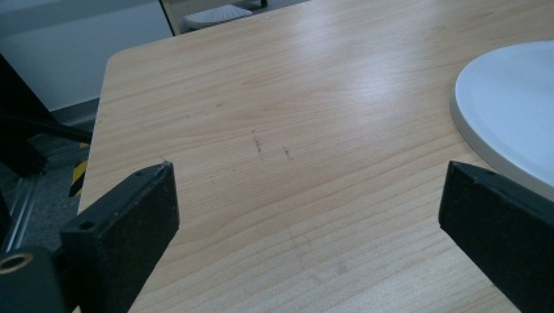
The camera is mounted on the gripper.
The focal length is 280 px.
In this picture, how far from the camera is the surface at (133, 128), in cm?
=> I'd estimate 28.5 cm.
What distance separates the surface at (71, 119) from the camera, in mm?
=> Roughly 1376 mm.
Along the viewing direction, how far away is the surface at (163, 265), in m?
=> Depth: 0.182 m.
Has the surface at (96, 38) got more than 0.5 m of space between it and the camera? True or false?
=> true
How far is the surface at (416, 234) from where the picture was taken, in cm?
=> I'd estimate 17.4 cm.
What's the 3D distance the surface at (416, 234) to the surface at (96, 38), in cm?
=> 145.2 cm
